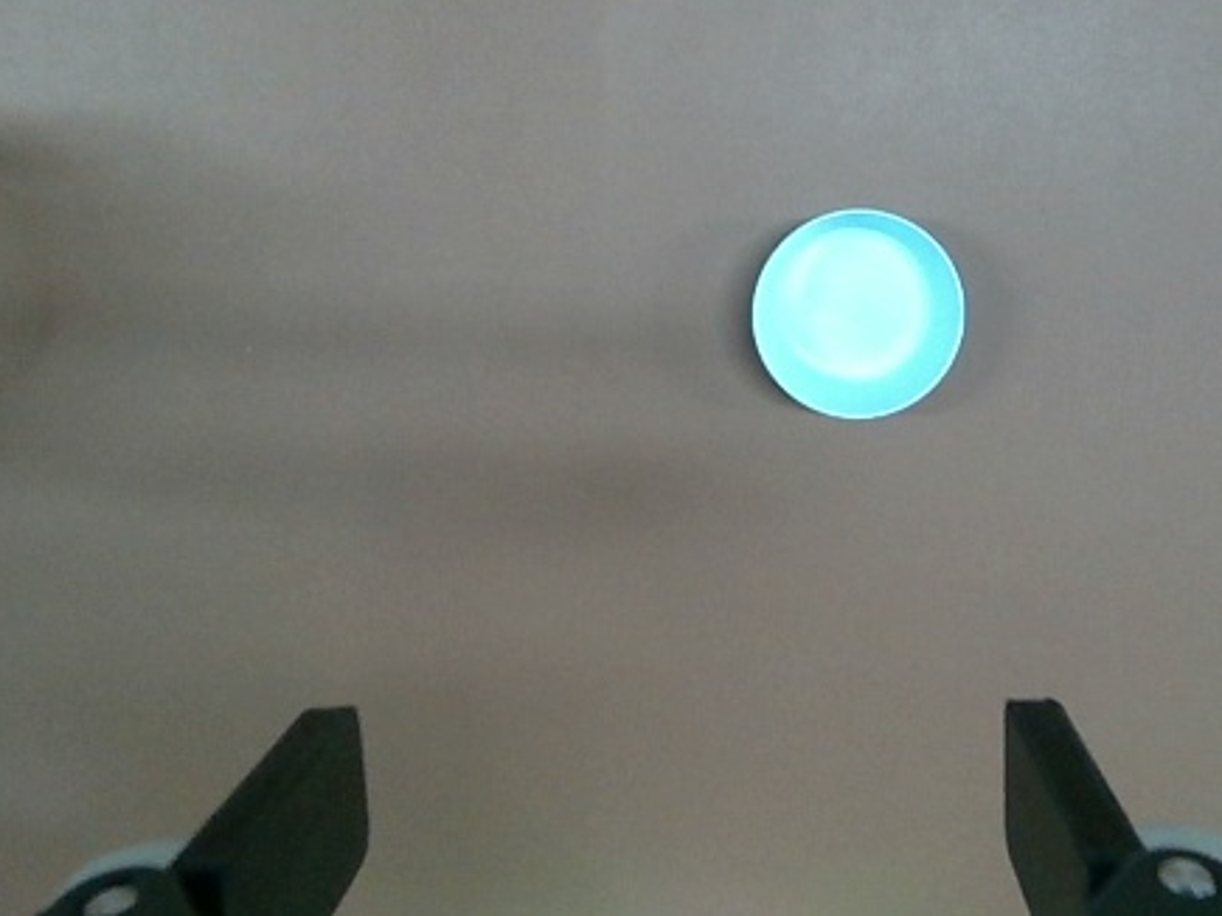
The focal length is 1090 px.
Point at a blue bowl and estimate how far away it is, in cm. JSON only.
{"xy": [858, 293], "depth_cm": 65.3}
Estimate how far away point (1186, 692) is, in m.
0.69
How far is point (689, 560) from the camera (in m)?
0.69
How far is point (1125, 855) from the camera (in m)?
0.11
